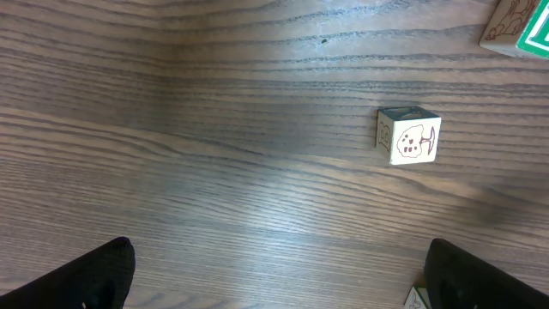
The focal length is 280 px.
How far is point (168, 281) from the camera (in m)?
0.258
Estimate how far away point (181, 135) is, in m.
0.203
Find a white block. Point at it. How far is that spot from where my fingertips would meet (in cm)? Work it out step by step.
Where the fingertips would meet: pixel (273, 253), depth ≈ 9.5 cm
White block: pixel (408, 124), depth ≈ 17.3 cm
Ahead = object depth - fingertip depth = 17.3 - 9.5 = 7.8 cm
Right of the fingertips ≈ 8.3 cm
Down from the fingertips ≈ -5.3 cm
Total distance = sqrt(ahead^2 + right^2 + down^2) = sqrt(7.8^2 + 8.3^2 + (-5.3)^2) = 12.6 cm
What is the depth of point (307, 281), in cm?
26.3
